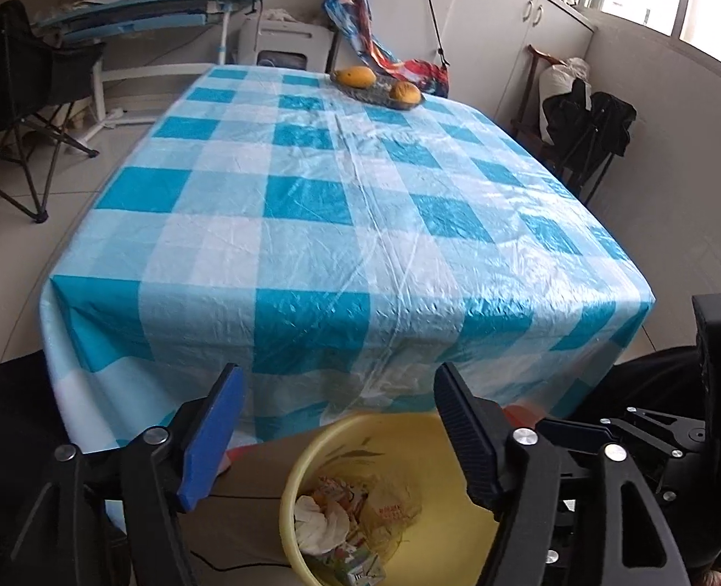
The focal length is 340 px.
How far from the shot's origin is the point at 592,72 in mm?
1085

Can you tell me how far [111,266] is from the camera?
0.132 metres

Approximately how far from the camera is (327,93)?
40.4 cm

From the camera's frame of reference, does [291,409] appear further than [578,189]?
No

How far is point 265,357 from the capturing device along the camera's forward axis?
0.531ft

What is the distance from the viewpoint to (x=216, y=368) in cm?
16.4

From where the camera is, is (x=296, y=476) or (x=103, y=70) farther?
(x=103, y=70)

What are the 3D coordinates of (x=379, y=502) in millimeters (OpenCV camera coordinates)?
(30, 277, 387)

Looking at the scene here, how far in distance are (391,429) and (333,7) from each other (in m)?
1.289

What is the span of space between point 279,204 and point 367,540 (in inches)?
16.01

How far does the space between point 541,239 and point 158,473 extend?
0.294 m

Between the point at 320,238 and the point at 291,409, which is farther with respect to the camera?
the point at 291,409

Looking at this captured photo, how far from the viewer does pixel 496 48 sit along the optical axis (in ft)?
3.634

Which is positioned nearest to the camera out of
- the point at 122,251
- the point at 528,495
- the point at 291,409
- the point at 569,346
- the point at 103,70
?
the point at 528,495

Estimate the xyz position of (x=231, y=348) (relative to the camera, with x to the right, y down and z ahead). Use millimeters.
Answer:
(-62, 27, 154)

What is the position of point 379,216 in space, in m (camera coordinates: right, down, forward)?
(0.013, -0.050, 0.218)

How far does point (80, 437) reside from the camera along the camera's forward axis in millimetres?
129

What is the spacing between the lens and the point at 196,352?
15.2 cm

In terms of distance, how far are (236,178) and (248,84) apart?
26.4 cm

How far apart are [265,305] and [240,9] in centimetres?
132.4

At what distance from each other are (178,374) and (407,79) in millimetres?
1351

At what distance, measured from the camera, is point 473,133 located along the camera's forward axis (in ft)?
1.423

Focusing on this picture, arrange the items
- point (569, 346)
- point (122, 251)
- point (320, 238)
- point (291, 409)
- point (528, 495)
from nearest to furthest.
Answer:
point (528, 495) < point (122, 251) < point (320, 238) < point (291, 409) < point (569, 346)
